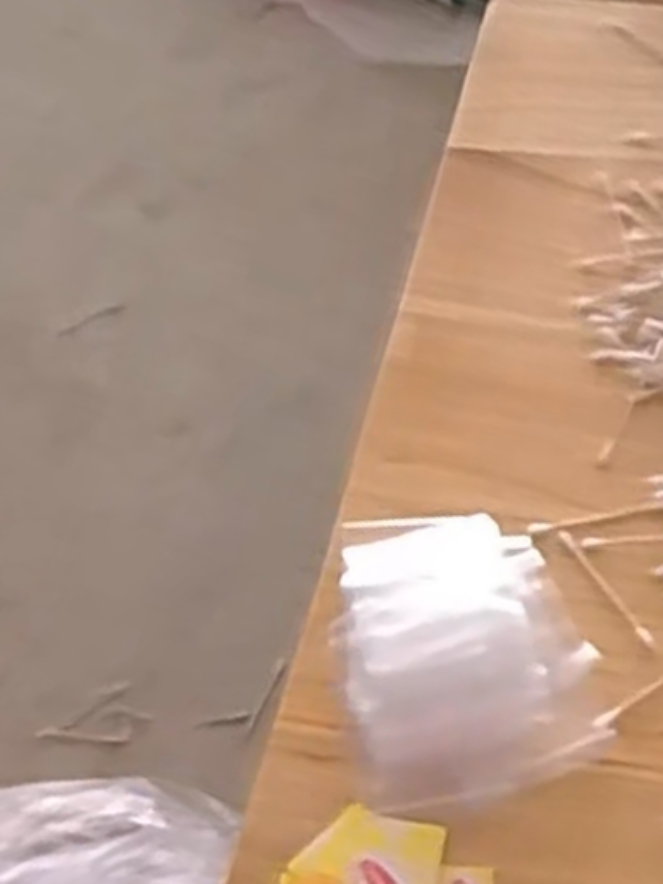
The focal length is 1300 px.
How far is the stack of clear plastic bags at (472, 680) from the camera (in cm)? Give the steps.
Opposite edges: (468, 514), (468, 804)
Real span ~ 12.4 cm
Span in the image = 804 - 514 = 290 px
Depth = focal length * real span / span in the image = 1300 * 12.4 / 290 = 55.6 cm
